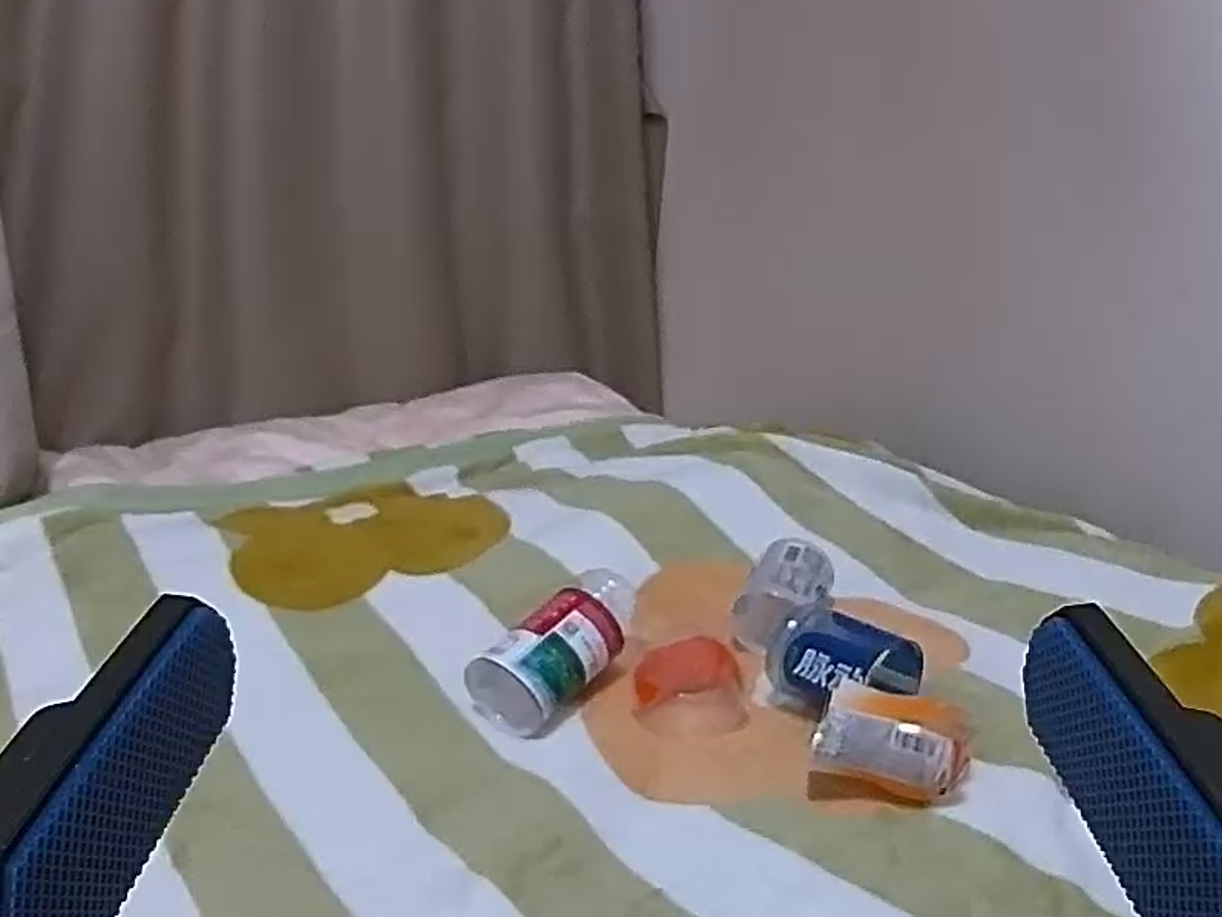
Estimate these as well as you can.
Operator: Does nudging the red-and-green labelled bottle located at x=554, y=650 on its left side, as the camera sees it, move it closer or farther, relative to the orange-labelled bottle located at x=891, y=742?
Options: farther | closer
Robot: closer
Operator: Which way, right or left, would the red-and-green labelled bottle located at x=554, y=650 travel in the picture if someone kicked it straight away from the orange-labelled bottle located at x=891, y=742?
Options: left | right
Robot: left
